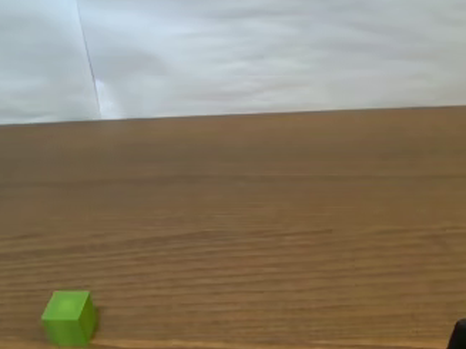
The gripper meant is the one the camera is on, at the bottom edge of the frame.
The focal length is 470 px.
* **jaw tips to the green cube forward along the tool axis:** 14.0 cm
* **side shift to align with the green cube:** 10.8 cm left
